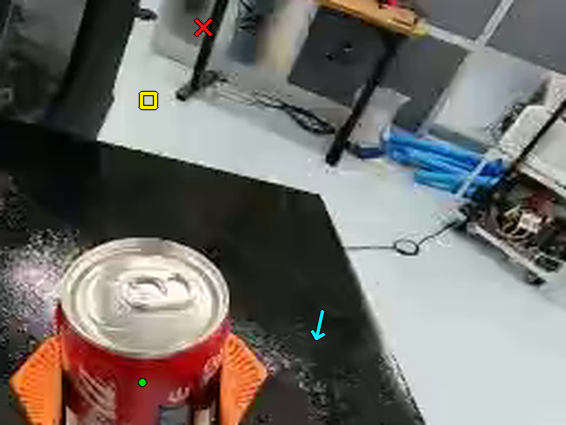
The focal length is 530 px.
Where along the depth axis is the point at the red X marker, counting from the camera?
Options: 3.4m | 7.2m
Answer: 3.4m
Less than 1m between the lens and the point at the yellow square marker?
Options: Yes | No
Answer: No
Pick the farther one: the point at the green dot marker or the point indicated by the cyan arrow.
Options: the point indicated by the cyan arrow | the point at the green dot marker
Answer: the point indicated by the cyan arrow
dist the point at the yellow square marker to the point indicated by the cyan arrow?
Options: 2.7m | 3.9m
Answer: 2.7m
